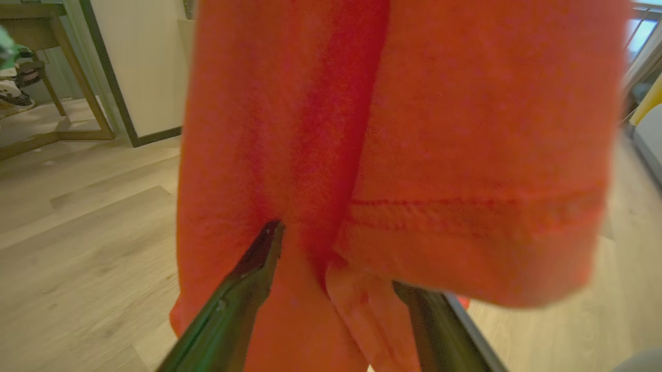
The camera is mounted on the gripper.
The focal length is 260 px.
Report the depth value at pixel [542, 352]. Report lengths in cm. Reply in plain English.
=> I'd say 60.0 cm.
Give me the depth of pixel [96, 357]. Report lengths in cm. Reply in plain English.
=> Depth: 50.7 cm.
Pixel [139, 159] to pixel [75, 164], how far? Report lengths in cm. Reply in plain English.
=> It's about 26.3 cm.
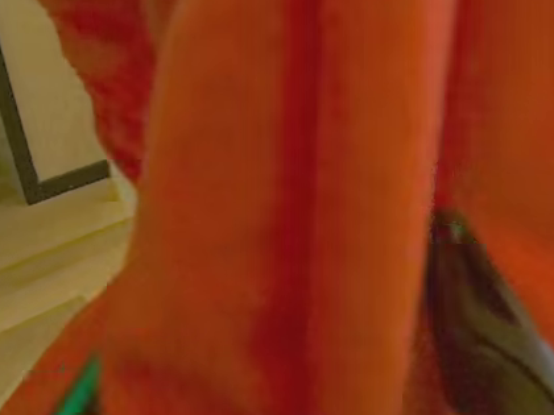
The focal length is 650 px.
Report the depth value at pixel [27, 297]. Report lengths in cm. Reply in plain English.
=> I'd say 123.2 cm.
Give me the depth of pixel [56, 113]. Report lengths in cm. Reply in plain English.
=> Depth: 149.8 cm.
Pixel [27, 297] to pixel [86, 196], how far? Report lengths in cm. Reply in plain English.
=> It's about 37.6 cm.
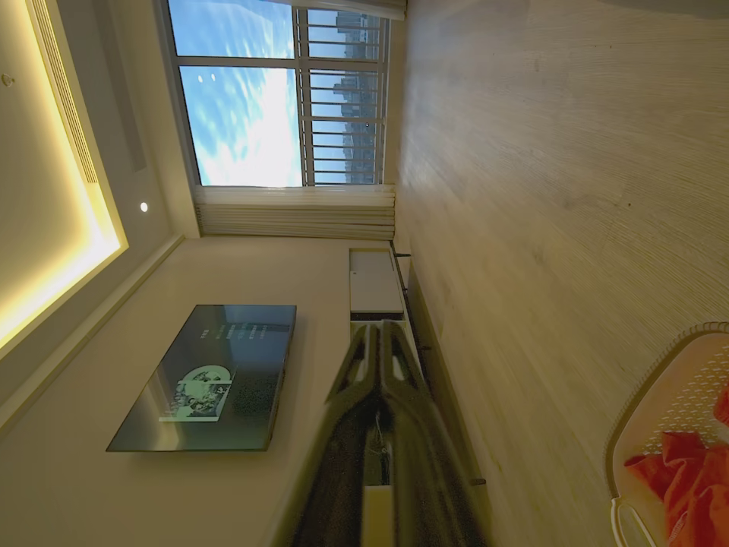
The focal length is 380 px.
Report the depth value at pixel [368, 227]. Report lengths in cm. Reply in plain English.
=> I'd say 410.8 cm.
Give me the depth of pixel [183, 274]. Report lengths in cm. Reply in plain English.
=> Depth: 350.7 cm.
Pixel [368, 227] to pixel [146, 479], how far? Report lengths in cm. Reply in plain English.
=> It's about 295.3 cm.
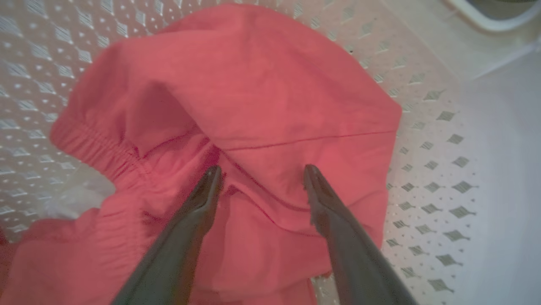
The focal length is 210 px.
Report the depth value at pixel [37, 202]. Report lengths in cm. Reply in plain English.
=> I'd say 12.5 cm.
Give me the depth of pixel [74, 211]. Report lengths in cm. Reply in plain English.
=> Depth: 13.9 cm.
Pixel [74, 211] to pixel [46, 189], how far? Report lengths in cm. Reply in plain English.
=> It's about 2.3 cm.
